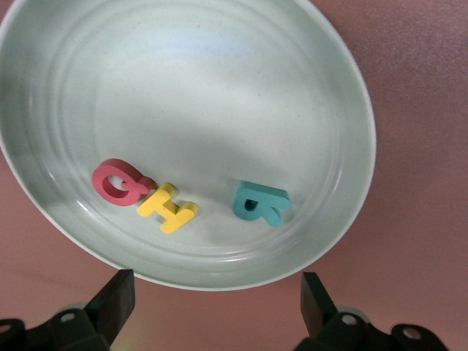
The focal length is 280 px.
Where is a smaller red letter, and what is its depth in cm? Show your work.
Position in the image: (137, 186)
Edge pixels: (96, 168), (140, 197)
Apparent size = √((140 − 96)² + (197 − 168)²) = 53 px
Actual size ≈ 3.2 cm
Distance = focal length × actual size ÷ apparent size = 280 × 3.2 ÷ 53 = 16.9 cm
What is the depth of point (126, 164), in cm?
17.8
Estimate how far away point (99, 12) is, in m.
0.130
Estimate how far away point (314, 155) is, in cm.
16.3
